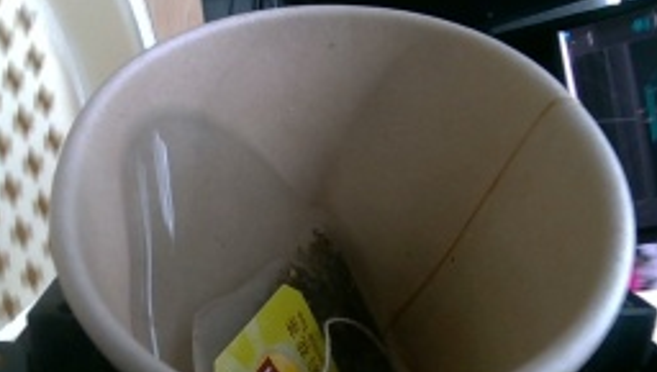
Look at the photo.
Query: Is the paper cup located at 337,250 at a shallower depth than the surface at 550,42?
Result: yes
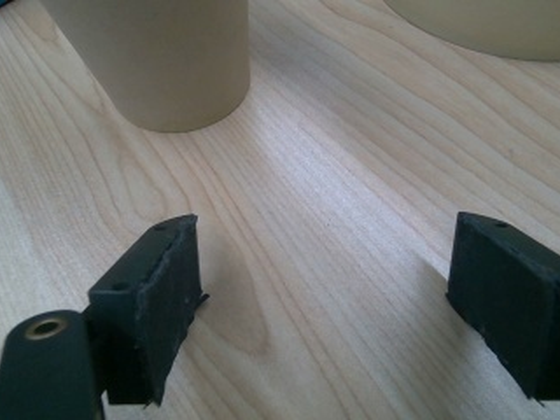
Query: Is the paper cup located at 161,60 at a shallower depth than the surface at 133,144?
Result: yes
